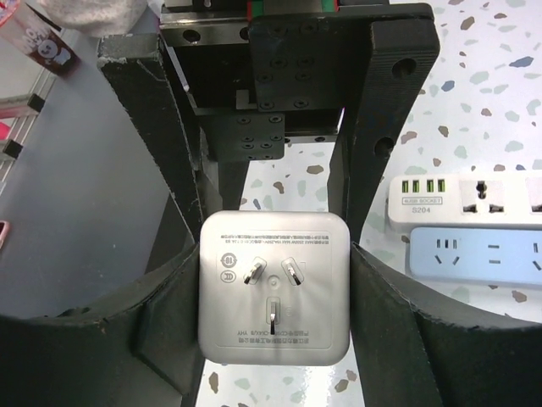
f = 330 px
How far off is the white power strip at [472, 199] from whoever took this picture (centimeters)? 28.7 cm
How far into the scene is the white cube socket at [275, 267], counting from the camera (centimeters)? 12.1 cm
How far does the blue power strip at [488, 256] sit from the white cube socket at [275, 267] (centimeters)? 22.9 cm
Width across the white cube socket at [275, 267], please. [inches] 2.1 in
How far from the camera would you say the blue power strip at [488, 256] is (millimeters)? 270 mm
